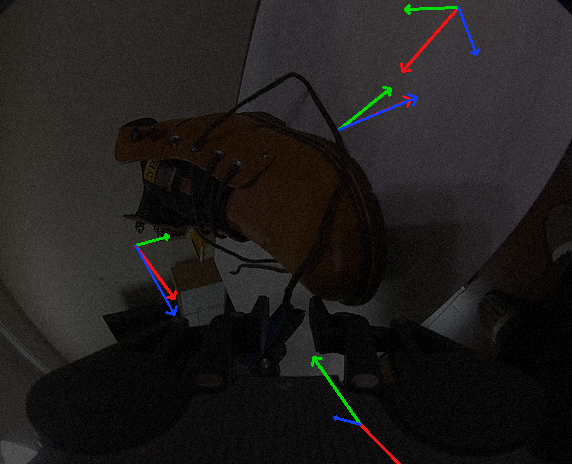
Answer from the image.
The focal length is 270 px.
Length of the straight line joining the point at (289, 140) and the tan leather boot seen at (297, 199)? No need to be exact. approximately 55 millimetres
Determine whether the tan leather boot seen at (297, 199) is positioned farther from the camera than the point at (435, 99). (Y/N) Y
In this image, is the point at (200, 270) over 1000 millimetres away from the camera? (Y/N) Y
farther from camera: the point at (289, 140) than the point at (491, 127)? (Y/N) Y
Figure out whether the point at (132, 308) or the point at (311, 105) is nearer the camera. the point at (311, 105)
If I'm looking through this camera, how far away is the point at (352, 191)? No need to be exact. approximately 187 millimetres
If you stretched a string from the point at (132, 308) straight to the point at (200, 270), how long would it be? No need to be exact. approximately 952 millimetres
